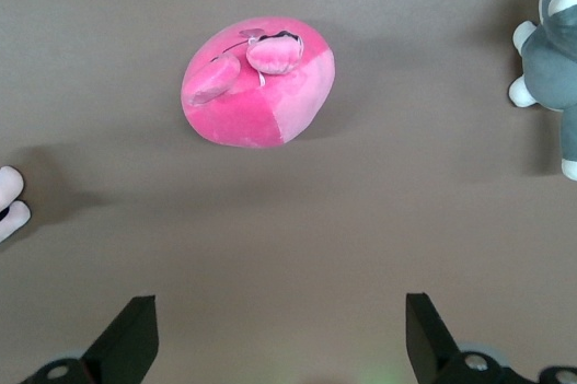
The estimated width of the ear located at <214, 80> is 3 centimeters.
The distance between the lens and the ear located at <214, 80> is 39 centimeters.
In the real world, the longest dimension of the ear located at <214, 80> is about 7 centimeters.
